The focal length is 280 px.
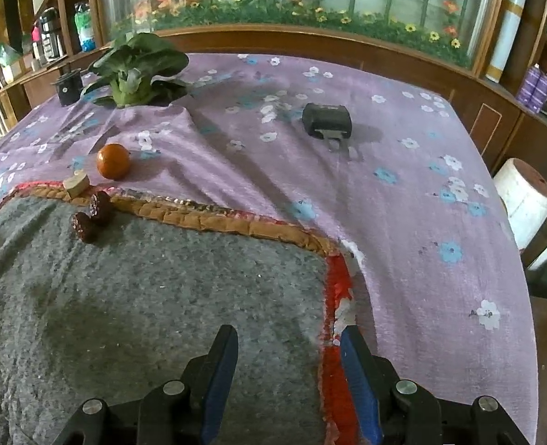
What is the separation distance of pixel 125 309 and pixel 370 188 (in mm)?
214

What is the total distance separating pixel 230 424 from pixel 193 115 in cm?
32.5

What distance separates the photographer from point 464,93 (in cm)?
94.4

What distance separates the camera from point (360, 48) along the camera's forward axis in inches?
37.71

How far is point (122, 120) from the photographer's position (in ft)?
1.04

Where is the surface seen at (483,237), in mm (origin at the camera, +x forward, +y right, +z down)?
(198, 183, 7)

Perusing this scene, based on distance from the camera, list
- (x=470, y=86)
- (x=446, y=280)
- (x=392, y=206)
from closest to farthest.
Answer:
1. (x=446, y=280)
2. (x=392, y=206)
3. (x=470, y=86)

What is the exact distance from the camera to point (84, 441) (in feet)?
0.14

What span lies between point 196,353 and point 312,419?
2.79 inches

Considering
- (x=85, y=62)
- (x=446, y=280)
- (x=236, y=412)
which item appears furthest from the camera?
(x=85, y=62)

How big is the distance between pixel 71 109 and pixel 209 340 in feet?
1.66

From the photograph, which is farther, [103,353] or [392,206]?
[392,206]

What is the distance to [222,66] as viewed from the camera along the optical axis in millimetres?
470

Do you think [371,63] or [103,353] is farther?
[371,63]

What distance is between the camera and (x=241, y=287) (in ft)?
0.54

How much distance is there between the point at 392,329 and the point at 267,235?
0.318 ft

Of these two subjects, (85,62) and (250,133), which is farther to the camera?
(85,62)

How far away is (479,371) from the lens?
0.13 meters

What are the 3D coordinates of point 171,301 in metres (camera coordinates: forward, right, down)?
(0.158, -0.062, 0.046)

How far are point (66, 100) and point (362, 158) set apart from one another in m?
0.55

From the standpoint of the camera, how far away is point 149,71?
292mm

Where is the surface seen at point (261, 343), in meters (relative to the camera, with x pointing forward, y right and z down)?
(0.142, -0.007, 0.064)

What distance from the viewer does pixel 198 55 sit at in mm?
530
